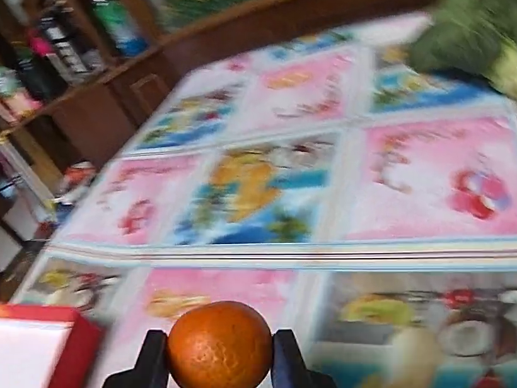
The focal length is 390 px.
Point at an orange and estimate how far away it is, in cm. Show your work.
Position in the image: (219, 348)
Edge pixels: (167, 353), (272, 353)
Size in pixels = 272 - 167 = 105 px
Physical size ≈ 3.1 cm
Distance = focal length × physical size / size in pixels = 390 × 3.1 / 105 = 11.5 cm
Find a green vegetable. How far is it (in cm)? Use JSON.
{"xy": [513, 75], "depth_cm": 21.4}
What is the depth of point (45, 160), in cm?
202.9
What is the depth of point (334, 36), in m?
0.424
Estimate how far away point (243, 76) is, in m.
0.482
